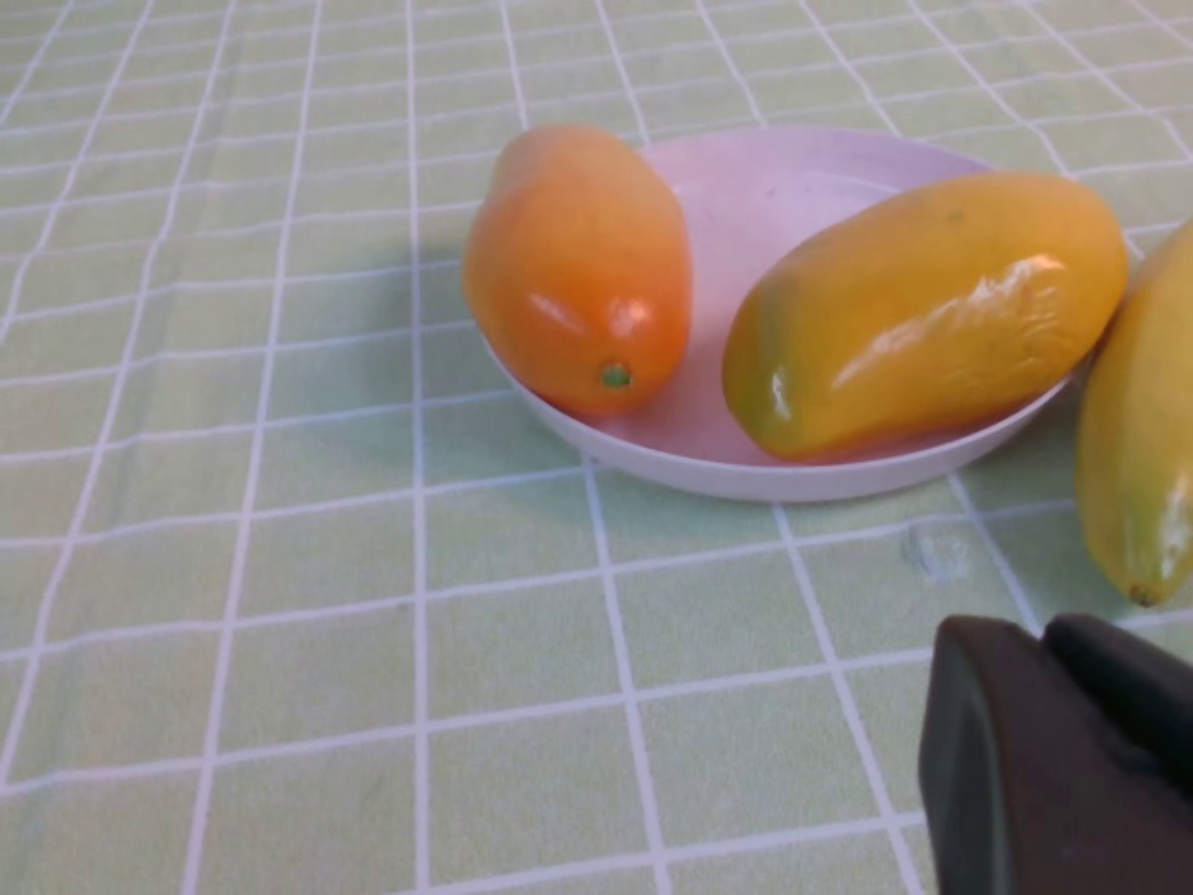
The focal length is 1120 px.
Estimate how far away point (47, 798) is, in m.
0.251
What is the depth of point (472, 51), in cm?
53.4
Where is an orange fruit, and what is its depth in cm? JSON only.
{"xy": [580, 263], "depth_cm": 28.5}
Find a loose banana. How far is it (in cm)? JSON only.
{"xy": [1139, 450], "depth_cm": 24.5}
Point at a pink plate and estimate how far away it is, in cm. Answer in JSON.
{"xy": [781, 176], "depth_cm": 40.5}
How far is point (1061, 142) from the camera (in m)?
0.425
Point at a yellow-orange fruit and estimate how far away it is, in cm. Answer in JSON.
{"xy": [925, 306], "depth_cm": 27.0}
